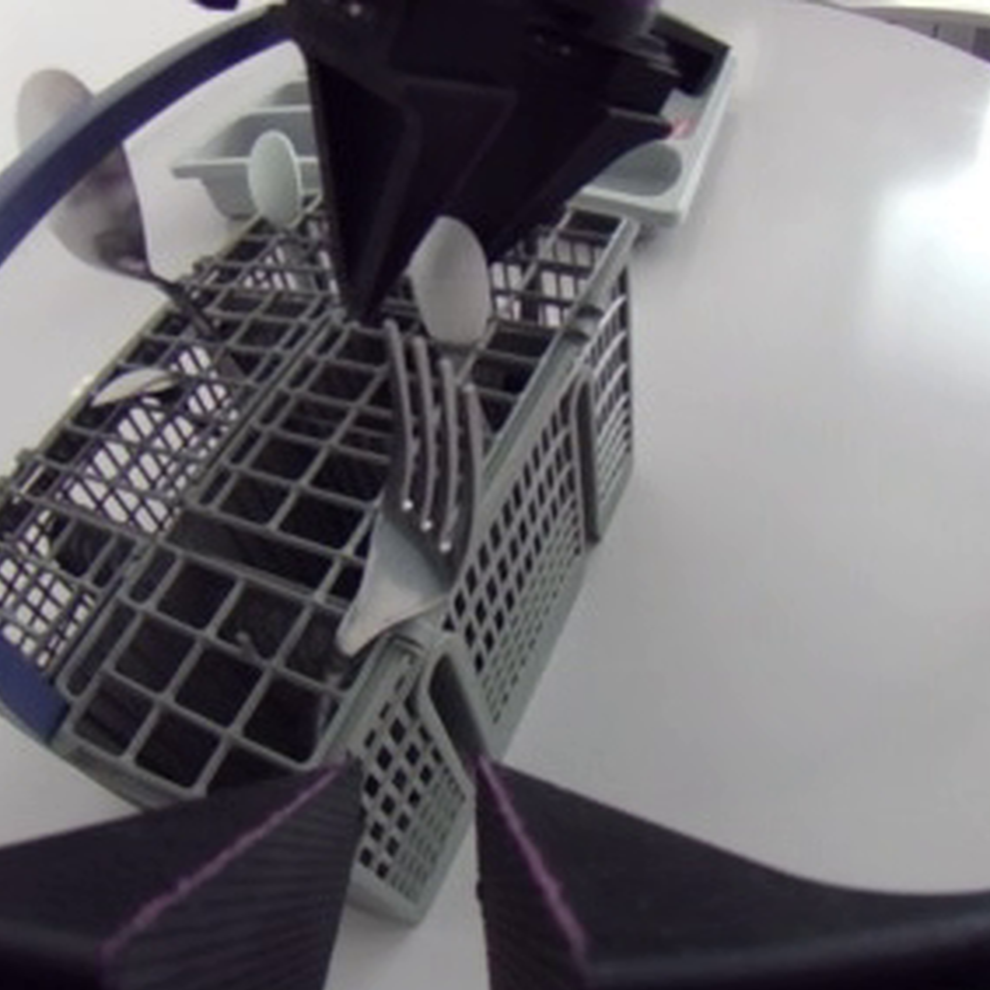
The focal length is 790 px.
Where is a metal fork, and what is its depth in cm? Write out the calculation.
Position in the image: (428, 505)
Edge pixels: (381, 491), (478, 506)
Apparent size = √((478 - 381)² + (506 - 491)²) = 98 px
Real size ≈ 2.2 cm
Distance = focal length × real size / apparent size = 790 × 2.2 / 98 = 17.7 cm
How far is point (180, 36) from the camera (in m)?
0.693
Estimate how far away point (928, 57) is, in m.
0.571
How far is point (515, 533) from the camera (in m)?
0.216
